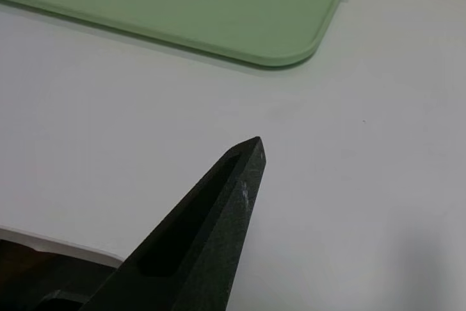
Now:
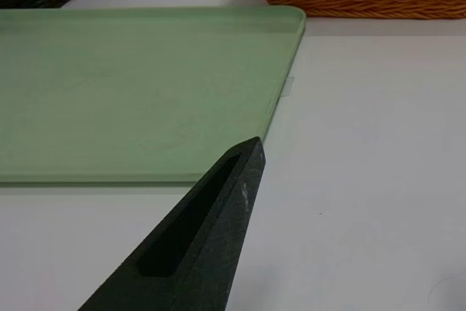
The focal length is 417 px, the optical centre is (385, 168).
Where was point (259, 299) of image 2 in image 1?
[305, 179]
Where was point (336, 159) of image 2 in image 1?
[384, 75]
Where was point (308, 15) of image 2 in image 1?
out of view
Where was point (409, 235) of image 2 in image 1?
[437, 158]
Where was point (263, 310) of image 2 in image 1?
[307, 188]
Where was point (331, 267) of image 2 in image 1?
[367, 168]
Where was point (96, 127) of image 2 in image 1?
out of view
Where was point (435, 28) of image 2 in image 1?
out of view
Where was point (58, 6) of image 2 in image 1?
out of view
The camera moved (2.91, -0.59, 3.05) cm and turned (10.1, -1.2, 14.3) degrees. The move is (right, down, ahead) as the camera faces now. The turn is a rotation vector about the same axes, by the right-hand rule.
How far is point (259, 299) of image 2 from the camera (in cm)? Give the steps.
Same point in image 1: (305, 179)
Lens distortion: small
Without the rotation = (305, 179) rotated by (-10.1, 1.2, -14.3) degrees = (327, 272)
Parallax in x = 327 − 259 = 68 px
Pixels from centre = 327 − 385 = -58 px
Depth = (focal length × move right − pixels from centre × move ahead) / parallax = (417 × 2.91 − (-58) × 3.05) / 68 = (1213.47 − (-176.9)) / 68 = 1390.37 / 68 = 20.4 cm
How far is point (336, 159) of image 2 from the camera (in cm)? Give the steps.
Same point in image 1: (384, 75)
Lens distortion: small
Without the rotation = (384, 75) rotated by (-10.1, 1.2, -14.3) degrees = (379, 151)
Parallax in x = 379 − 336 = 43 px
Pixels from centre = 379 − 385 = -6 px
Depth = (focal length × move right − pixels from centre × move ahead) / parallax = (417 × 2.91 − (-6) × 3.05) / 43 = (1213.47 − (-18.3)) / 43 = 1231.77 / 43 = 28.6 cm
